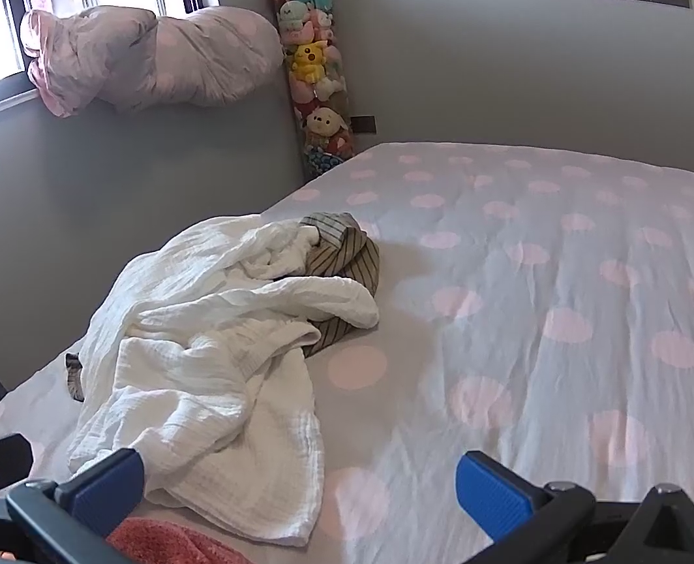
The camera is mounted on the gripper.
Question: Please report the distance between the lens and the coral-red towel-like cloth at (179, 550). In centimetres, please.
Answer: 24.9 centimetres or so.

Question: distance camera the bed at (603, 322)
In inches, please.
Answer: I'd say 22.3 inches.

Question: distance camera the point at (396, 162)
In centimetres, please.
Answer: It's about 129.3 centimetres away.

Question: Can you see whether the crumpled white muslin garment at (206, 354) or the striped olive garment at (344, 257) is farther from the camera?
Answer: The striped olive garment is farther.

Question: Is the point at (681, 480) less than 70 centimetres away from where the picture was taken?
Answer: yes

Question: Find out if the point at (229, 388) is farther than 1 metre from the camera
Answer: no

